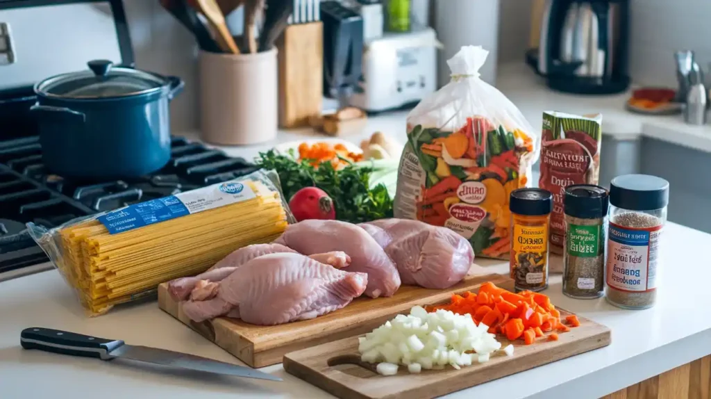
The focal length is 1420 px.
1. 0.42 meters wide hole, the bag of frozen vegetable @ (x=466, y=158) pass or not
Yes.
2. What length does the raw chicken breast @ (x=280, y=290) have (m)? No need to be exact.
0.2 meters.
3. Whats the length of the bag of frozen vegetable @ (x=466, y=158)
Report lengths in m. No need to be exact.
0.3 meters.
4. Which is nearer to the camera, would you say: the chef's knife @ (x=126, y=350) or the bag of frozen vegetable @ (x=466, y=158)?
The chef's knife.
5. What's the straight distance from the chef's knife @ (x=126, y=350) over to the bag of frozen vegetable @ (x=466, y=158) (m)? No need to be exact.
0.5 meters.
